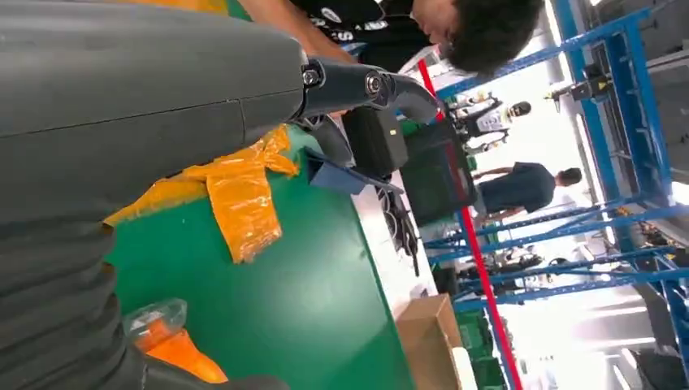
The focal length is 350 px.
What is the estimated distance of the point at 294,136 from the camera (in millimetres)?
675

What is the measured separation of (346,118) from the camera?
911 mm

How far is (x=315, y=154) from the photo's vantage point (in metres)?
0.68
